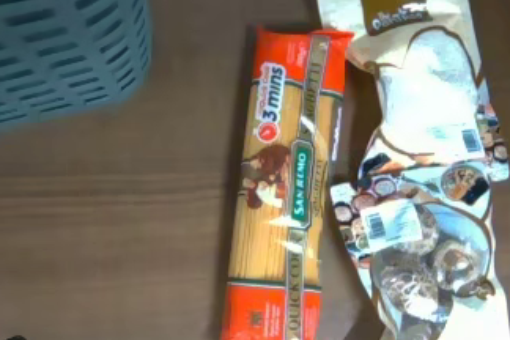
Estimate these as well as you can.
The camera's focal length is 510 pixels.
### Can you estimate how wide the white label seen at (x=391, y=219) actually is?
[A] 94 millimetres [B] 184 millimetres [C] 48 millimetres [D] 359 millimetres
[C]

